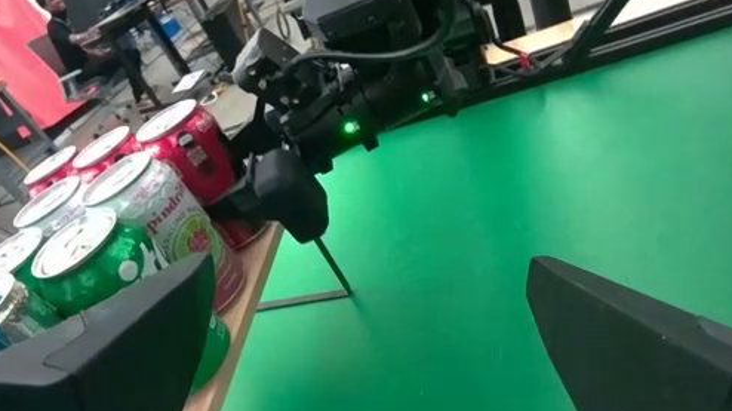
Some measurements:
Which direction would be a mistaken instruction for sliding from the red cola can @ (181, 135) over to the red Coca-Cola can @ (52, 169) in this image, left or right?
right

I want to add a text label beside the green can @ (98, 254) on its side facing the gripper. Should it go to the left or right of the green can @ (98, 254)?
right

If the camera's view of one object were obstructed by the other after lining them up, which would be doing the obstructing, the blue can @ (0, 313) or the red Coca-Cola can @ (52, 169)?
the blue can

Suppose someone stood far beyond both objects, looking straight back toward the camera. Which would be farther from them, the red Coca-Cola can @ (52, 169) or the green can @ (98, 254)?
the green can

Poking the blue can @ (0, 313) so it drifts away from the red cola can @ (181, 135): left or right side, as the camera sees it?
right

